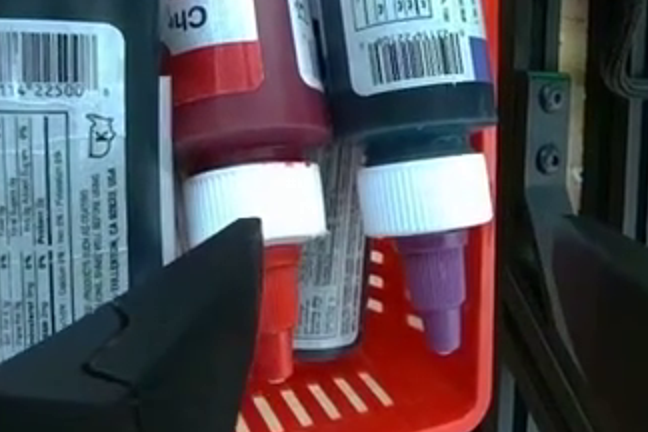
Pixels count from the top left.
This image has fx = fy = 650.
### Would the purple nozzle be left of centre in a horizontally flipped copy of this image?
Yes

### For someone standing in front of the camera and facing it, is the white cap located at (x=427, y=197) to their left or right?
Left

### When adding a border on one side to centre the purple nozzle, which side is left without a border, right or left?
Left

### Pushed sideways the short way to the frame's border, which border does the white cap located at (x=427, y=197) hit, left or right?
Right

